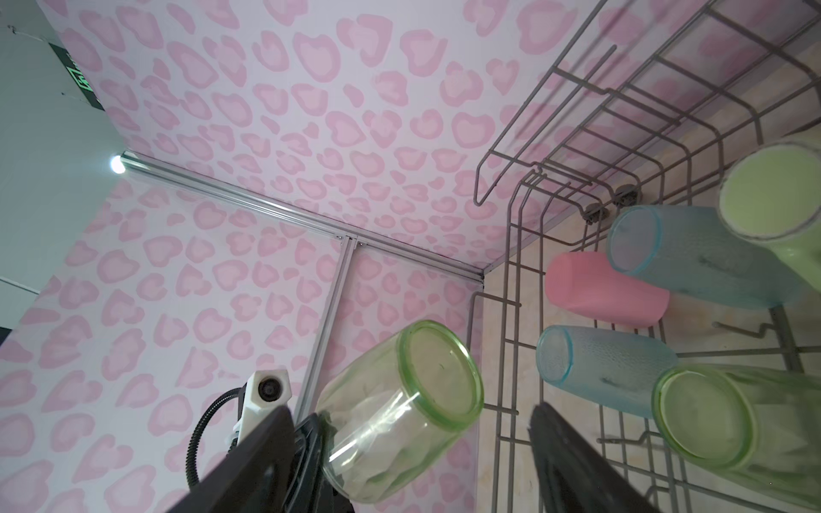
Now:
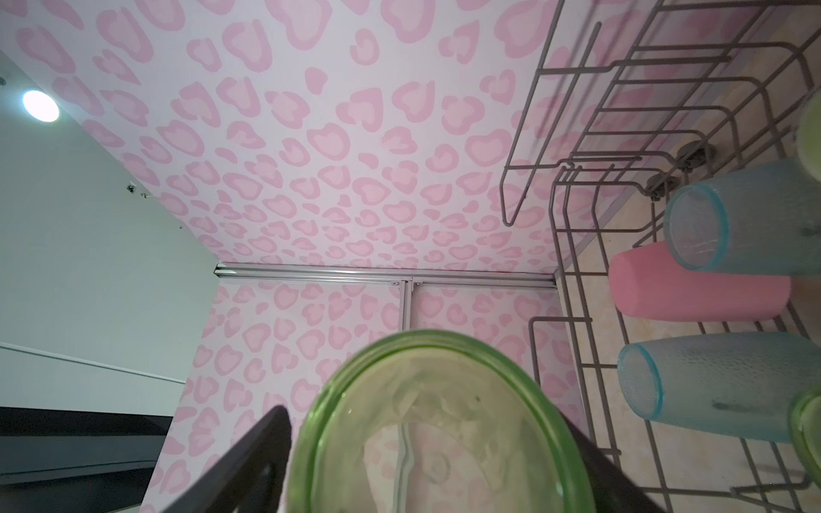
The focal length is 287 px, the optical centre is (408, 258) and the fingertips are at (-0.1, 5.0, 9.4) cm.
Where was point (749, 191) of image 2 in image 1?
[680, 220]
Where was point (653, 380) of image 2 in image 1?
[566, 354]
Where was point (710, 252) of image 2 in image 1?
[640, 259]
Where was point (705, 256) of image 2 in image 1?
[634, 262]
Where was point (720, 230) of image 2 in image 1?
[653, 243]
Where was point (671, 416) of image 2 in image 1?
[570, 383]
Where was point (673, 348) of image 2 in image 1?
[585, 332]
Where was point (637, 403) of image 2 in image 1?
[548, 371]
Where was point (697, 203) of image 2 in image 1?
[642, 220]
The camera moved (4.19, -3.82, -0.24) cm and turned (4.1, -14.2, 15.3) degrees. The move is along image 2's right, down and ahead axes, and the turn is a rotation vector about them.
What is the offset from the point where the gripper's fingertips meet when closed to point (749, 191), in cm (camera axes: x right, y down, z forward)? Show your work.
Same point in image 1: (680, 220)
Lens distortion: small
Corrected for the turn = (680, 220) rotated by (-4.1, 14.2, -15.3) degrees = (825, 127)
Parallax in x = 825 - 749 = 76 px
Pixels from centre = 825 - 408 = 417 px
Depth = (focal length · move right - pixels from centre · move ahead) / parallax = (287 · 4.19 - 417 · (-0.24)) / 76 = (1202.53 - (-100.08)) / 76 = 1302.61 / 76 = 17.1 cm
Right of the camera ≈ 20.4 cm
Down from the camera ≈ -3.8 cm
Offset = (right, down, depth) - fingertips = (20.4, -3.8, 17.1) - (-0.1, 5.0, 9.4) = (20.5, -8.8, 7.7) cm
Between the fingers? no
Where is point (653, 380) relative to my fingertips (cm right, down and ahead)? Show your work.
Same point in image 1: (566, 354)
Lens distortion: small
Corrected for the turn = (566, 354) rotated by (-4.1, 14.2, -15.3) degrees = (711, 333)
Parallax in x = 711 - 653 = 58 px
Pixels from centre = 711 - 408 = 303 px
Depth = (focal length · move right - pixels from centre · move ahead) / parallax = (287 · 4.19 - 303 · (-0.24)) / 58 = (1202.53 - (-72.72)) / 58 = 1275.25 / 58 = 22.0 cm
Right of the camera ≈ 18.8 cm
Down from the camera ≈ 8.7 cm
Offset = (right, down, depth) - fingertips = (18.8, 8.7, 22.0) - (-0.1, 5.0, 9.4) = (18.9, 3.7, 12.6) cm
Between the fingers? no
